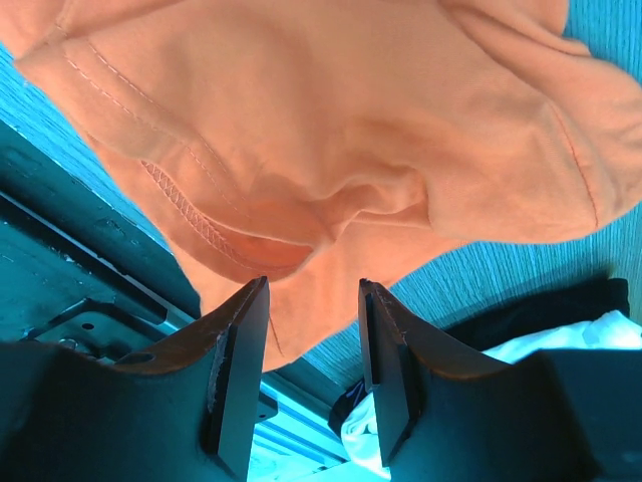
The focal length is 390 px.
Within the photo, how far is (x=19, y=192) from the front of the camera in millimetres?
189

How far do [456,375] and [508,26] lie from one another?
133 millimetres

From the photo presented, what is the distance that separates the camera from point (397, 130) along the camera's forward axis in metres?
0.154

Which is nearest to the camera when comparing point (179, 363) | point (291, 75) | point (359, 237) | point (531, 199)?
point (179, 363)

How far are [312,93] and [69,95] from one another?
7.3 centimetres

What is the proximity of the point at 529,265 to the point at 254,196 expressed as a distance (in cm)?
20.2

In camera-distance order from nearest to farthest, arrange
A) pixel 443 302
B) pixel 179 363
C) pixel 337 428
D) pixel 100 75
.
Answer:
pixel 179 363 → pixel 100 75 → pixel 443 302 → pixel 337 428

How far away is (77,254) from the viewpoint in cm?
20.6

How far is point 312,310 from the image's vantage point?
0.227 m

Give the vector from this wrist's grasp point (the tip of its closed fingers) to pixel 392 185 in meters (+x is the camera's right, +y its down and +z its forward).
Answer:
(0.032, -0.041, 0.014)

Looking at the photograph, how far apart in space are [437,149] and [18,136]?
18.2cm

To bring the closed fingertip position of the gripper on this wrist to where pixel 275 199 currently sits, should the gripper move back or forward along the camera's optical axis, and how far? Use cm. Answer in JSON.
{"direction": "forward", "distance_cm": 2.7}

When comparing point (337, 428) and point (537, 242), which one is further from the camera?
point (337, 428)

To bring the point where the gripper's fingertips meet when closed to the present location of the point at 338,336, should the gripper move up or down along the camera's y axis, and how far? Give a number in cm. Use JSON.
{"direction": "down", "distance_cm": 5.4}

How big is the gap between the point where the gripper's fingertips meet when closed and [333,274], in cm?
7.1

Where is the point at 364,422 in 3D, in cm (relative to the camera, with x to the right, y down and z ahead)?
(3.2, 13.7, 29.6)

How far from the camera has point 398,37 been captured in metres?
0.122

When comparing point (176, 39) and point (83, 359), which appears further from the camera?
point (176, 39)

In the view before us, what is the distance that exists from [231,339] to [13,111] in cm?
13.4

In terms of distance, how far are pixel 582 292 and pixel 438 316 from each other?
0.104 m

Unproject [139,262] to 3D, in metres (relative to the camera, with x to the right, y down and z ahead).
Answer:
(-0.109, 0.013, 0.233)

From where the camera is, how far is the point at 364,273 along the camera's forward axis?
0.220 metres

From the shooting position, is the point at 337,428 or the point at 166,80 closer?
the point at 166,80

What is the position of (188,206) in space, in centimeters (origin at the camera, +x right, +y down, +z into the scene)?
(-5.6, -1.4, 16.4)

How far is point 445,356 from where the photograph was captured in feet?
0.245

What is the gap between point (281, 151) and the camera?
0.511 ft

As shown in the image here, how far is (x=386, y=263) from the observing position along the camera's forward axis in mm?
218
